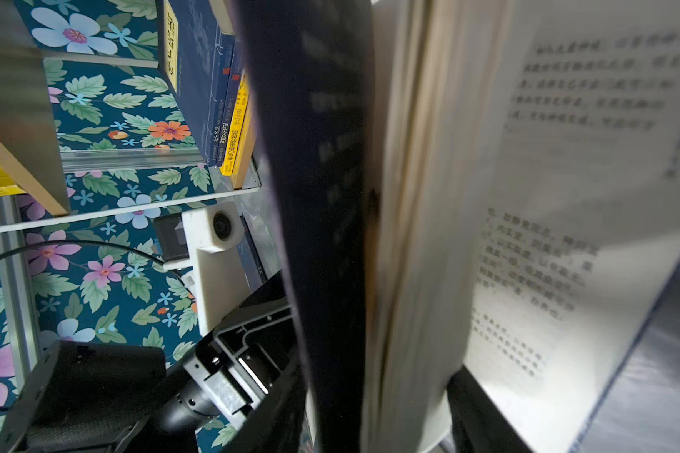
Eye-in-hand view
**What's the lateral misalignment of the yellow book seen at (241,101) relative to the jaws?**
Left: 11.8 centimeters

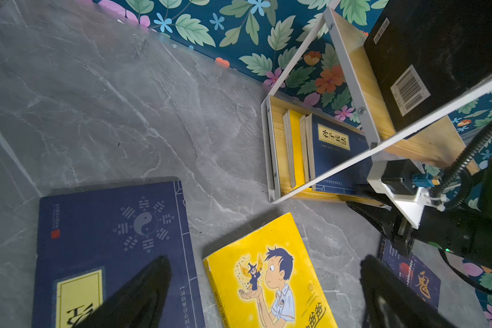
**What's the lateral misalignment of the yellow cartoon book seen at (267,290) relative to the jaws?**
Right: 0.3 centimeters

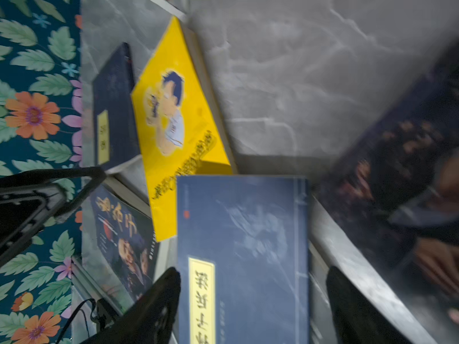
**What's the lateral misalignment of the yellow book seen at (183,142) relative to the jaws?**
Left: 7.6 centimeters

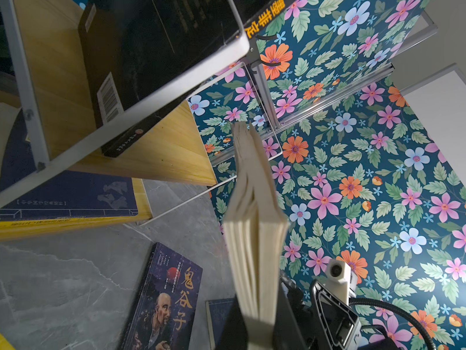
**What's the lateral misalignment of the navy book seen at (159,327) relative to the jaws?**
Left: 19.2 centimeters

